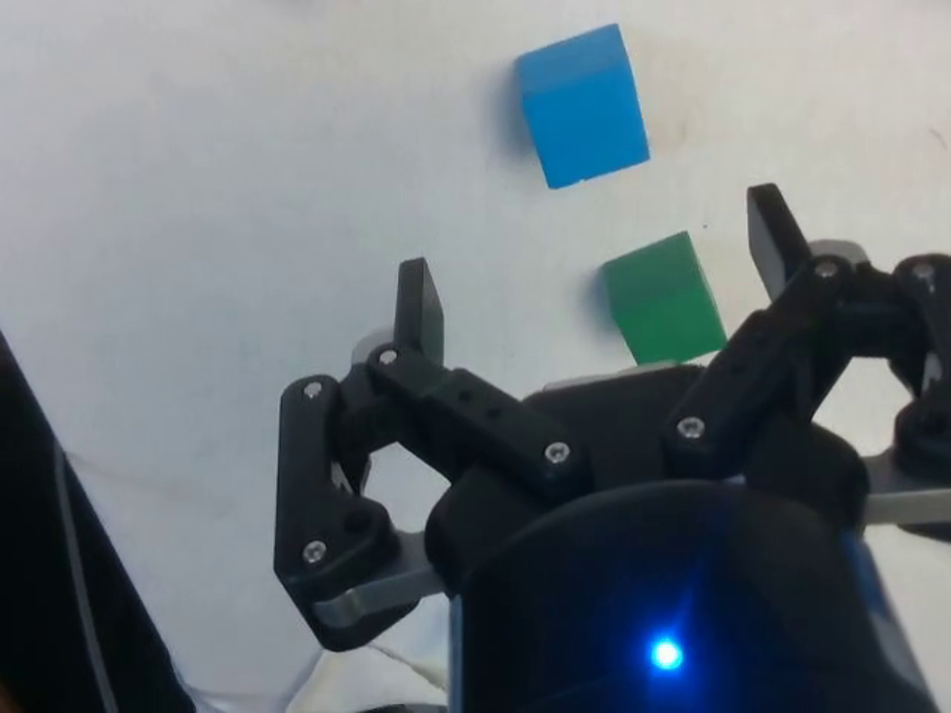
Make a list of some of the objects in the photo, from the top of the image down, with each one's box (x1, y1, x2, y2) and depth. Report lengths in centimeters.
- blue cube: [516, 24, 649, 189]; 40.6 cm
- green cube: [603, 232, 727, 364]; 47.8 cm

